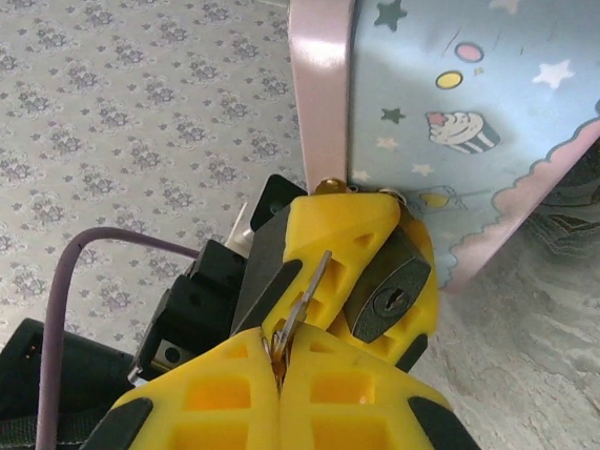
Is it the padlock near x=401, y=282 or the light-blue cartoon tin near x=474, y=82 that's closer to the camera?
It looks like the light-blue cartoon tin is nearer.
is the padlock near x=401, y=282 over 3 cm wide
No.
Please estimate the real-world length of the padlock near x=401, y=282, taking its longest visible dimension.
34 mm or so.
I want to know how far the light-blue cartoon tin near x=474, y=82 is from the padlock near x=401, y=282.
Approximately 58 mm.
